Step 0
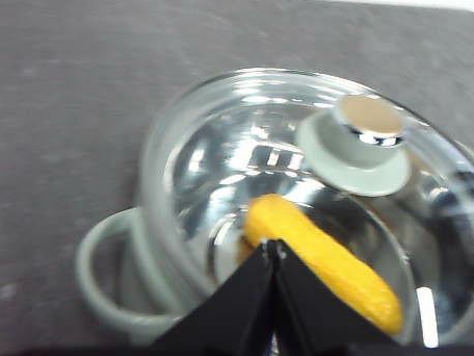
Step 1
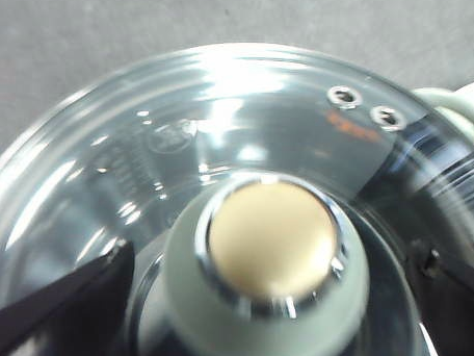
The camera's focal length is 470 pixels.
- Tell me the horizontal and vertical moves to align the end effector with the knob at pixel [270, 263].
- Relative to where the gripper currently aims, the knob at pixel [270, 263] lies 1mm to the left and 7mm down.
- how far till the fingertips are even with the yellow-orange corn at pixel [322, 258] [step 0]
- The axial distance from the jaws to the yellow-orange corn at pixel [322, 258] is 162mm.
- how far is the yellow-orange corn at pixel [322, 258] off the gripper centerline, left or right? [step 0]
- The left/right gap between the gripper fingers and the yellow-orange corn at pixel [322, 258] measures 34mm to the right.
